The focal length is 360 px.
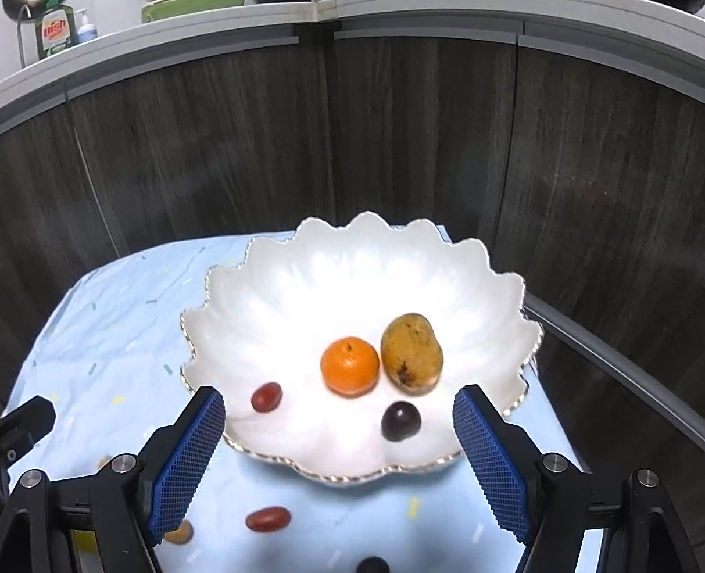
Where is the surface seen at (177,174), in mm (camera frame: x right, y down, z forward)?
(-284, -186, 516)

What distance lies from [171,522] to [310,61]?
0.675m

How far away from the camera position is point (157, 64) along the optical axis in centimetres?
40.1

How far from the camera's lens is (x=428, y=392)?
27.6 centimetres

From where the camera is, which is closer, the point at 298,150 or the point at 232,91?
the point at 232,91

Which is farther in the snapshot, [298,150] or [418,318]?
[298,150]

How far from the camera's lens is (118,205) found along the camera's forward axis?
47.4 centimetres

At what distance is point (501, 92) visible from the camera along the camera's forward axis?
0.346 meters

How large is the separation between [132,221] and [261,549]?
1.708 feet

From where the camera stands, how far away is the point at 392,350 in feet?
0.901

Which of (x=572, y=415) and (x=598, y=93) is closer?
(x=598, y=93)

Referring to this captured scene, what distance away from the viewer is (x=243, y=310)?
32.9cm

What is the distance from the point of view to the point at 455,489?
0.705 ft

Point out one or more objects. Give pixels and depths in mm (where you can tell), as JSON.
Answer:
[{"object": "grey rail", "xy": [653, 404]}, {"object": "red grape", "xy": [267, 520], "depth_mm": 194}, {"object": "yellow mango", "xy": [412, 353], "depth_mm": 264}, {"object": "dark grape", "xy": [372, 571], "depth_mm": 166}, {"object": "white scalloped bowl", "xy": [275, 288], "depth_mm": 360}]

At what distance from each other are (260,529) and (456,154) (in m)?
0.470

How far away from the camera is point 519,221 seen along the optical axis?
0.412 m

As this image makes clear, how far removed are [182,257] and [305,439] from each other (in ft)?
1.090

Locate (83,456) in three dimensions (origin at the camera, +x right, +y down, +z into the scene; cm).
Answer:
(-23.6, 15.0, 22.3)
